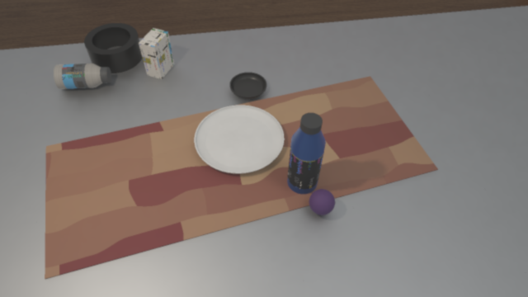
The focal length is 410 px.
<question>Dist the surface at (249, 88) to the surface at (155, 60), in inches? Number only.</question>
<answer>7</answer>
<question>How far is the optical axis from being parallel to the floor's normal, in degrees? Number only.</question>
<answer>39</answer>
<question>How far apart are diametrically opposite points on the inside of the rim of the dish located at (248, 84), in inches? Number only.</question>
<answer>3</answer>
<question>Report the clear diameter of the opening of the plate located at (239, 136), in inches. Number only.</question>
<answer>6</answer>
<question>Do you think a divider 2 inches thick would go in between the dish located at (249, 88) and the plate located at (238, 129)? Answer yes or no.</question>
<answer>No</answer>
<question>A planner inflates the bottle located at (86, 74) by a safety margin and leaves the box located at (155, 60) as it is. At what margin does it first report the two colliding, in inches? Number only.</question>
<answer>3</answer>
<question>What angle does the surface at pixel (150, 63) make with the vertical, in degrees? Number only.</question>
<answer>0</answer>
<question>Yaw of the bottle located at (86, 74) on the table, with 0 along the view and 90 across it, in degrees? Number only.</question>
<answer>84</answer>
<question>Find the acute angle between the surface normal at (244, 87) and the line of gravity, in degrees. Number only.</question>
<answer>0</answer>
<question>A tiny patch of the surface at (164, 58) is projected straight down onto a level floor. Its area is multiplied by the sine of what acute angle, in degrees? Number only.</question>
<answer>0</answer>
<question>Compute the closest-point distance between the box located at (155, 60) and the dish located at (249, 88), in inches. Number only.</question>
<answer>5</answer>
